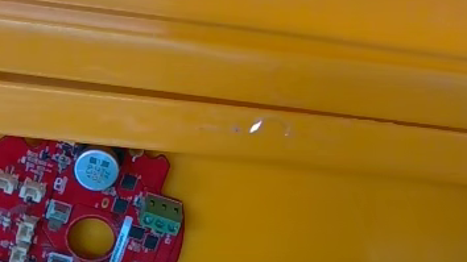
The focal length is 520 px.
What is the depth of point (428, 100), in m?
0.143
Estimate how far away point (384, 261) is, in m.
0.227
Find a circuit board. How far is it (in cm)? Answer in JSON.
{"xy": [16, 215], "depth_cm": 20.7}
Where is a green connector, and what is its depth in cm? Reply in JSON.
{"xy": [161, 215], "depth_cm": 20.3}
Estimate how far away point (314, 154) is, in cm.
14.9
